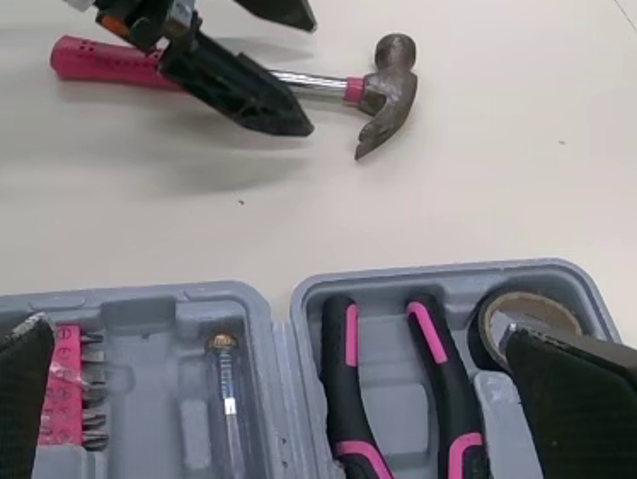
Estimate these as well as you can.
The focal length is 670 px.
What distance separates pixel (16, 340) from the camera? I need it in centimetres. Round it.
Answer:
8 centimetres, roughly.
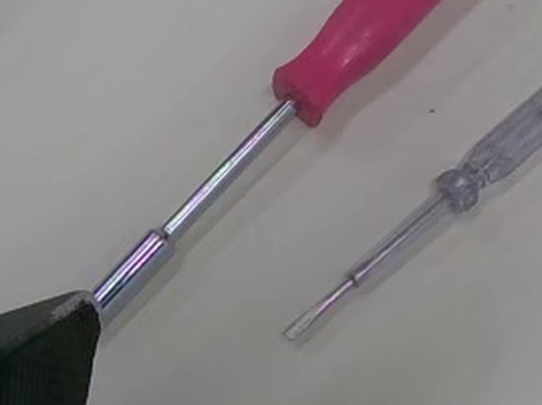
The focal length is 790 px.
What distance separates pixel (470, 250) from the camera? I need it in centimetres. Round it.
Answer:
23 centimetres, roughly.
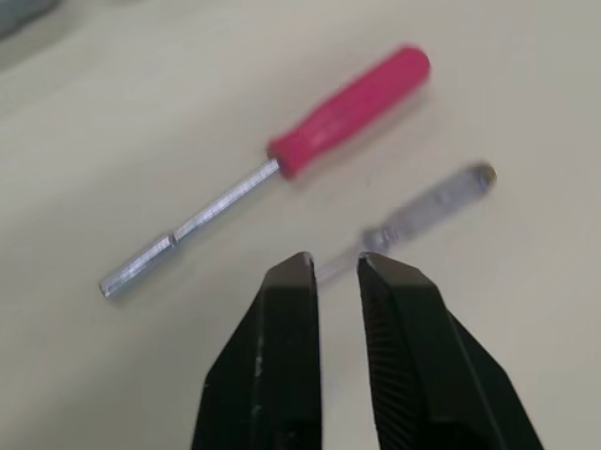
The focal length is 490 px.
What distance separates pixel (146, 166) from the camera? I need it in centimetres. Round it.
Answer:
21 centimetres, roughly.
